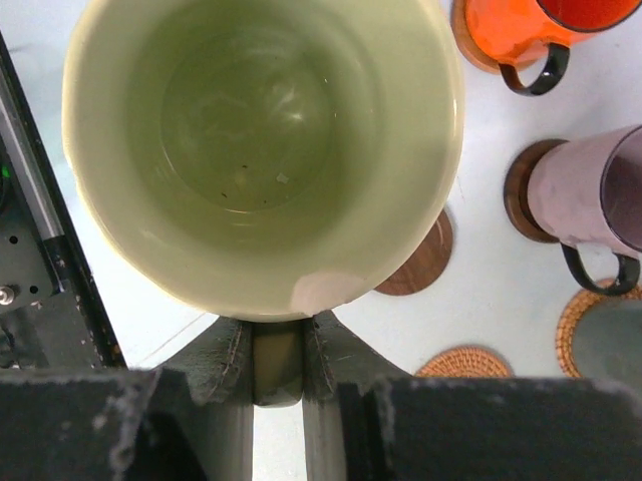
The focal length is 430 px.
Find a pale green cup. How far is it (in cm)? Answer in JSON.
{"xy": [264, 115], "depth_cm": 16.5}
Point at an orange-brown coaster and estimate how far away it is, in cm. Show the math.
Position in the image: (423, 266)
Opposite edges: (396, 295), (452, 230)
Apparent size = √((452 - 396)² + (295 - 230)²) = 86 px
Physical size ≈ 7.2 cm
Distance = focal length · physical size / apparent size = 430 · 7.2 / 86 = 36.0 cm
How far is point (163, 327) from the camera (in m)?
0.351
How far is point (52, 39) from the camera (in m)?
0.320
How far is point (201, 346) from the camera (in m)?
0.090
